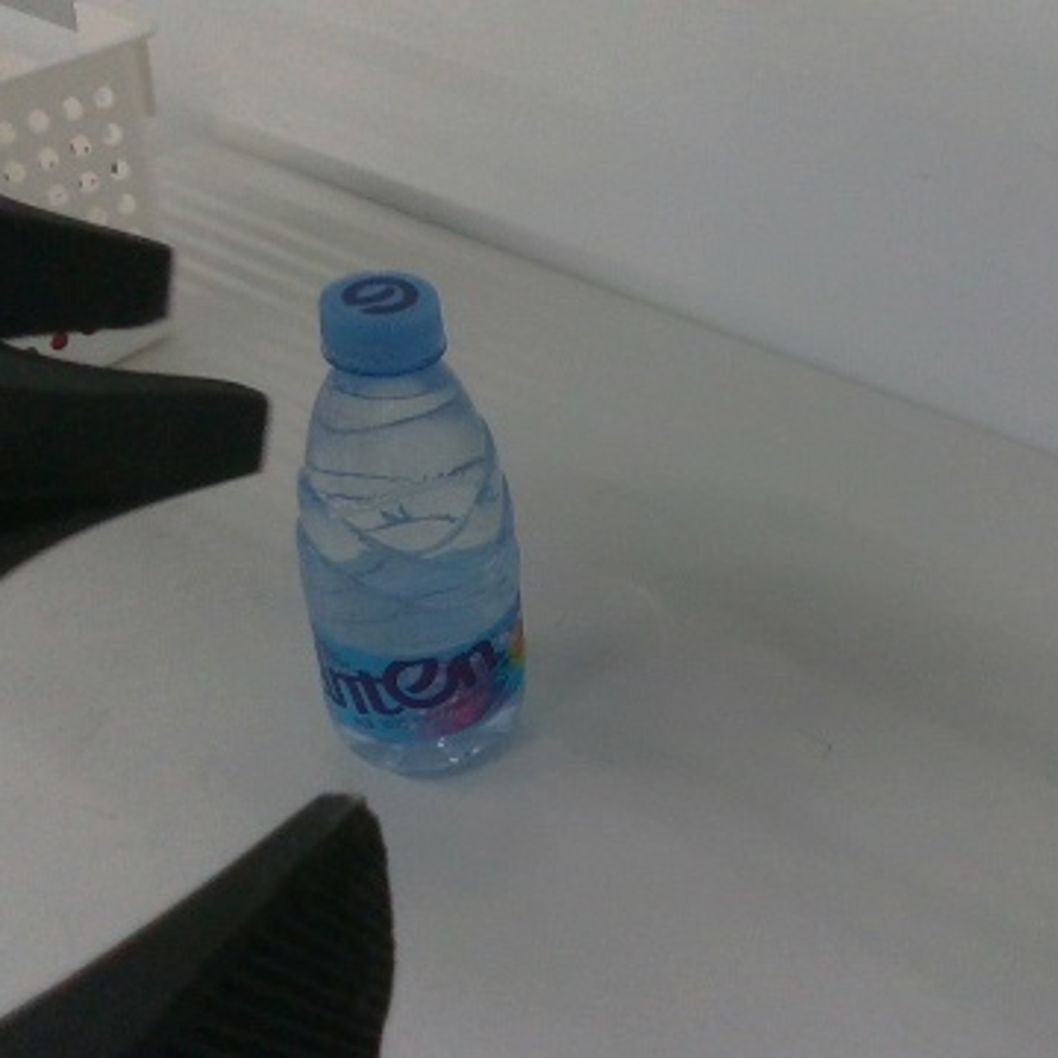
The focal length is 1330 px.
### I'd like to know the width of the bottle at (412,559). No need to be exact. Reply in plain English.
About 6 cm across.

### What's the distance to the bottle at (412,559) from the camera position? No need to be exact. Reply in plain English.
The bottle at (412,559) sits about 38 cm away.

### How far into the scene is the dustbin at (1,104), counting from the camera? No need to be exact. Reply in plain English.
Estimated at 50 cm.

